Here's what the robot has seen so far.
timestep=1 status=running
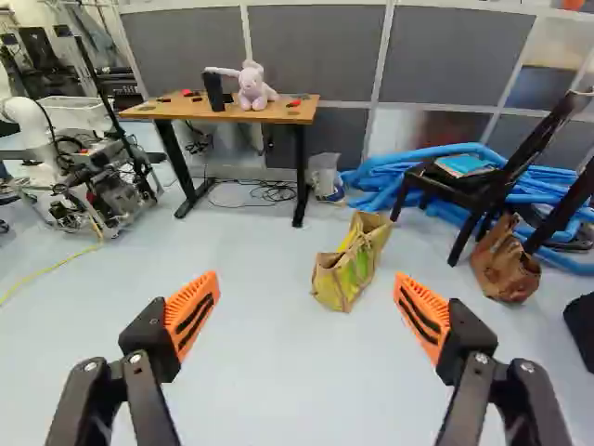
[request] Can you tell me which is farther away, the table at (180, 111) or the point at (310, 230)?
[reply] point at (310, 230)
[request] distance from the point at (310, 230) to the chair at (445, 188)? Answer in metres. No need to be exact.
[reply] 0.8
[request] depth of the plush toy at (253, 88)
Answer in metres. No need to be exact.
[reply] 1.1
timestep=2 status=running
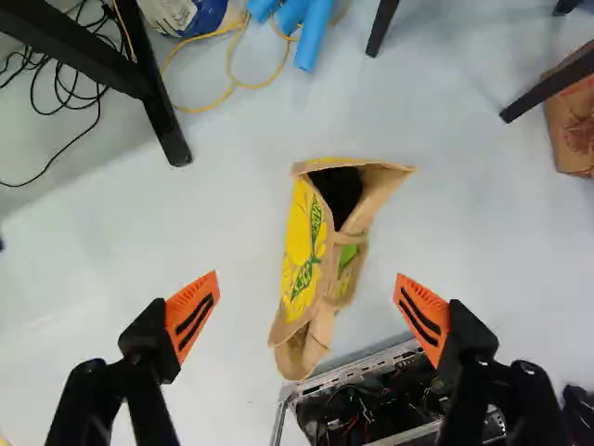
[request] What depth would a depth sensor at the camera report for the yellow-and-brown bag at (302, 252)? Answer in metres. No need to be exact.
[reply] 0.6
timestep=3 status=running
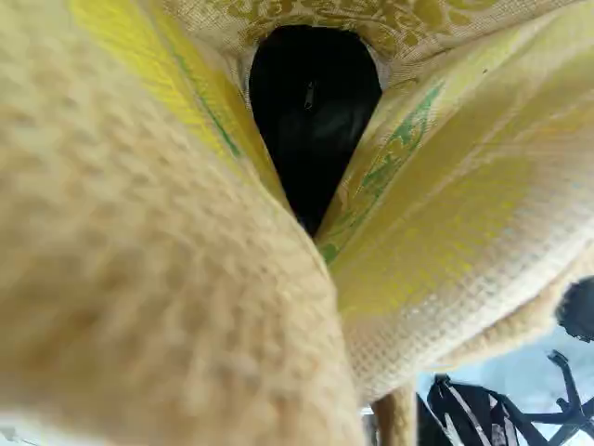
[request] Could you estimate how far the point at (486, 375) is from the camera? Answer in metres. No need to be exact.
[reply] 1.2
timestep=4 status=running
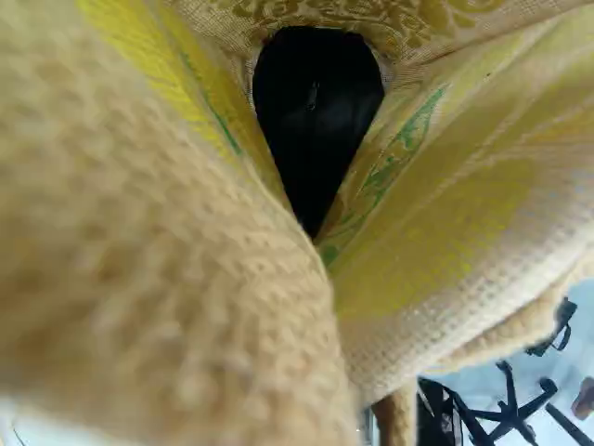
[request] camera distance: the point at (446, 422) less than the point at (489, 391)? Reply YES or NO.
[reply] YES.
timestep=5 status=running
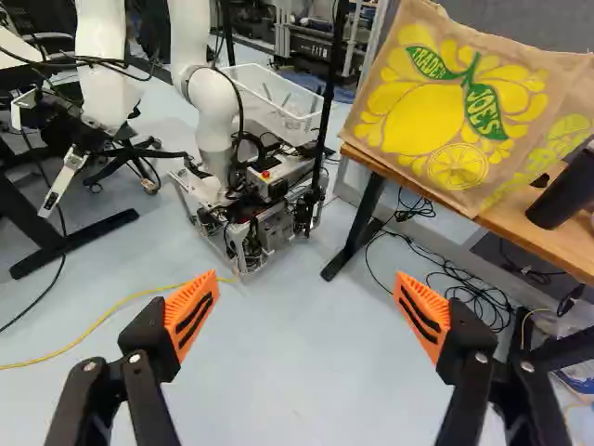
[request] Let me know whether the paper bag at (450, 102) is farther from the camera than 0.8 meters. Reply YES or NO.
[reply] NO.
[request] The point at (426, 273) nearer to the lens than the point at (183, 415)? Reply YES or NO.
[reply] NO.
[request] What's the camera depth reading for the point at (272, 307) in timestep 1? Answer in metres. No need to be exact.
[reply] 1.1
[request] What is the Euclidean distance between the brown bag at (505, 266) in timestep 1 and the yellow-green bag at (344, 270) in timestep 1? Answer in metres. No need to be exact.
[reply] 0.8
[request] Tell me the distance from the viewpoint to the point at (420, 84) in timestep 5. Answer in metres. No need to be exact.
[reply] 0.5
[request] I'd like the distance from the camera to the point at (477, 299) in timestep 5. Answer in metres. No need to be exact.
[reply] 1.1
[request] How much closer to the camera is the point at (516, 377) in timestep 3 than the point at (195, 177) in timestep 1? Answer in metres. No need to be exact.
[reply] 0.9
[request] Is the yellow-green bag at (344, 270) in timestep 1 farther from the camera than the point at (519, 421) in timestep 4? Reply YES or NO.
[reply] NO.
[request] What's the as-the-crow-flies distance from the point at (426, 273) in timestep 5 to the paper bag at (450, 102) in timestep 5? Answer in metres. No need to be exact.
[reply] 1.0
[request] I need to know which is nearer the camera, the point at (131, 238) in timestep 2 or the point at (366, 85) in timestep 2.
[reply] point at (366, 85) in timestep 2
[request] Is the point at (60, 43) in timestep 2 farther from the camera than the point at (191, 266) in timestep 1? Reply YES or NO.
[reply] NO.
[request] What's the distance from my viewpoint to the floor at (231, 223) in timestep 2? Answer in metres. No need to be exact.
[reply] 0.7
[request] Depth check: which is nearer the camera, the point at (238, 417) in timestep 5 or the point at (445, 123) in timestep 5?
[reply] point at (445, 123) in timestep 5
